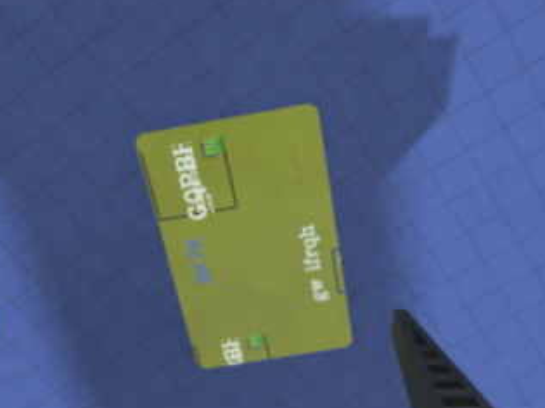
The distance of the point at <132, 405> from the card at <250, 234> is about 8.1 centimetres.
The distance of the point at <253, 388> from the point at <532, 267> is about 10.3 centimetres.
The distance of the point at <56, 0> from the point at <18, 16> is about 1.2 centimetres.
